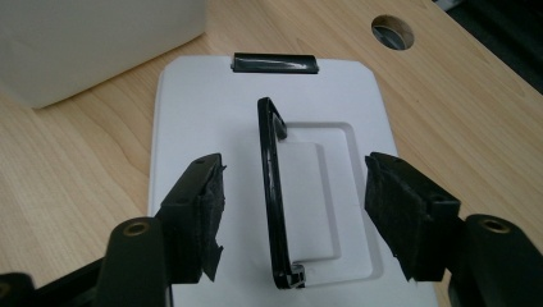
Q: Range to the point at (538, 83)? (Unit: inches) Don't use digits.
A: forty-seven inches
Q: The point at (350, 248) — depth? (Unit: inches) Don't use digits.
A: seven inches
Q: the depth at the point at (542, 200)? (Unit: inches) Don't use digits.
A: ten inches
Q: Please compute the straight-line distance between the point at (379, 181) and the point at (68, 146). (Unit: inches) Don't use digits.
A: eight inches
